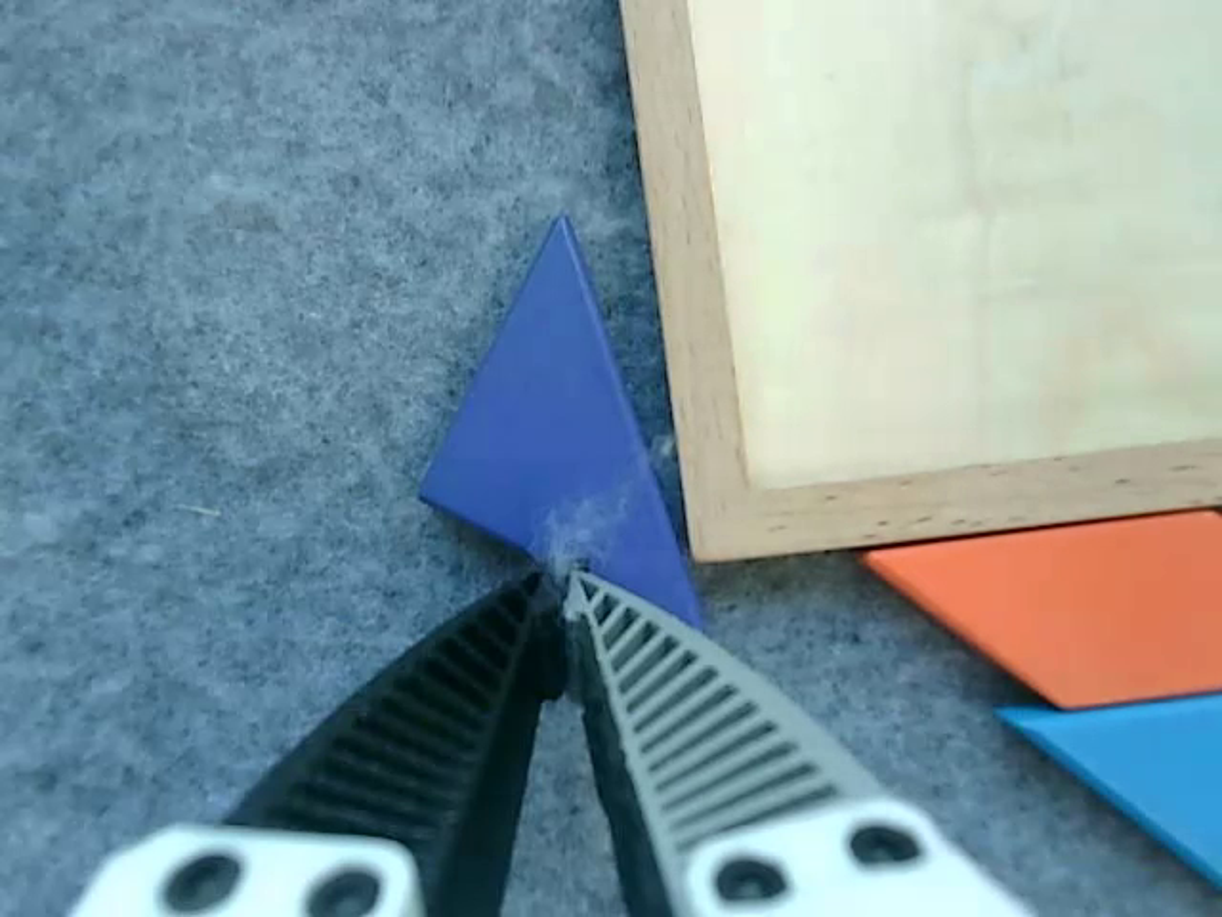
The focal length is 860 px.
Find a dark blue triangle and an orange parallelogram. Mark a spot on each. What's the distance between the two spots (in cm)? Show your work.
Dark blue triangle: at (548, 430), depth: about 12.2 cm
Orange parallelogram: at (1070, 602), depth: about 11.3 cm
Offset in the image plane: about 7.2 cm
Depth offset = 12.2 - 11.3 = 0.9 cm
Total distance = sqrt(offset in the image plane^2 + depth offset^2) = sqrt(7.2^2 + 0.9^2) = 7.3 cm
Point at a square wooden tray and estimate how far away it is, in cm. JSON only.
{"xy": [669, 287], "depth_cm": 12.6}
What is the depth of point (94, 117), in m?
0.139
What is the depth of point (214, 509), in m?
0.133
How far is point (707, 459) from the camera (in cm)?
12.3
